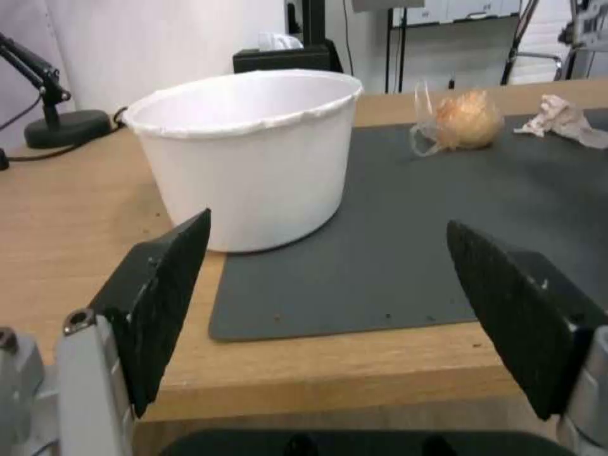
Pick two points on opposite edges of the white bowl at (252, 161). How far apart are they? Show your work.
Actual size ≈ 17.1 cm
Opposite edges: (154, 174), (348, 149)
Apparent size = √((348 − 154)² + (174 − 149)²) = 196 px
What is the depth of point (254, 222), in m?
0.252
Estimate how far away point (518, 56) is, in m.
2.139
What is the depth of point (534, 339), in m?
0.081
